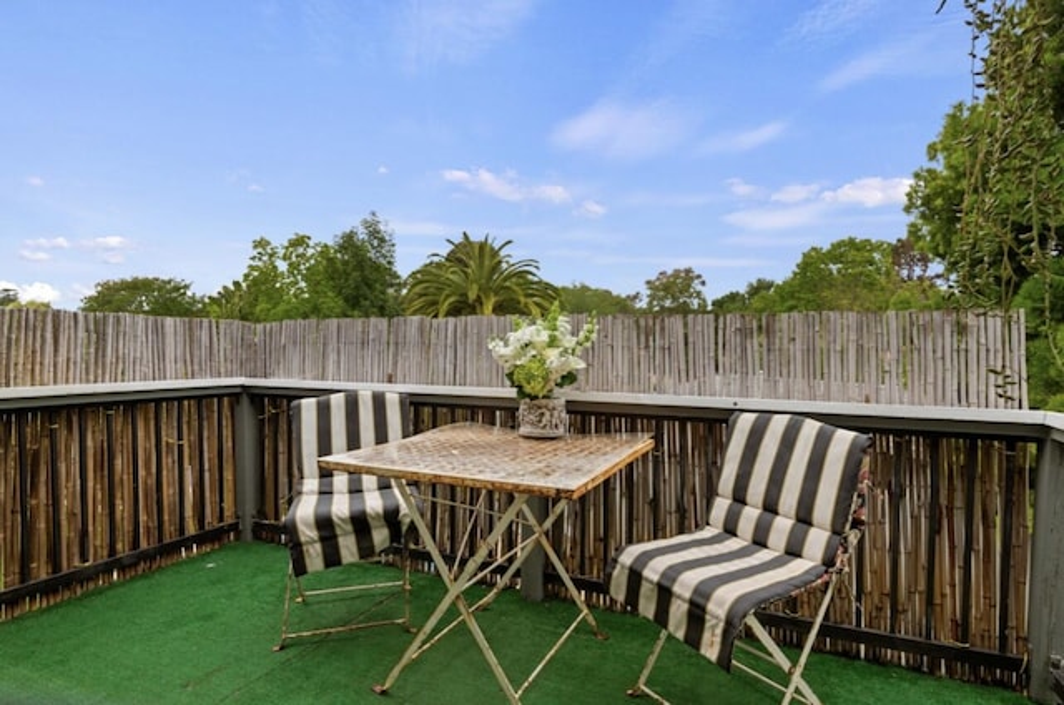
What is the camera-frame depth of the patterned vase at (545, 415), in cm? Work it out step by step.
Edges: (517, 418), (567, 418)
Real size parallel to the image plane ≈ 22.7 cm
Size in the image = 567 − 517 = 50 px
Focal length ≈ 590 px
Depth = focal length × real size / size in the image = 590 × 22.7 / 50 = 267.9 cm
